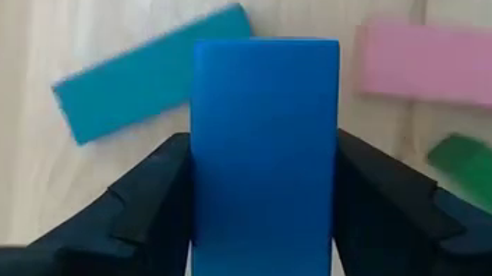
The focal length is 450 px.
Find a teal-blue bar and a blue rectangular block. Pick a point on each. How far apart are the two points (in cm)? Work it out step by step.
Teal-blue bar: at (149, 89), depth ≈ 15.5 cm
Blue rectangular block: at (264, 145), depth ≈ 9.0 cm
Difference across the image ≈ 3.3 cm
Depth difference = 15.5 - 9.0 = 6.5 cm
Total distance = sqrt(difference across the image^2 + depth difference^2) = sqrt(3.3^2 + 6.5^2) = 7.3 cm
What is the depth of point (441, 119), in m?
0.159
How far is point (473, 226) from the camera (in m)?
0.061
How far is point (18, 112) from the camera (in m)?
0.173
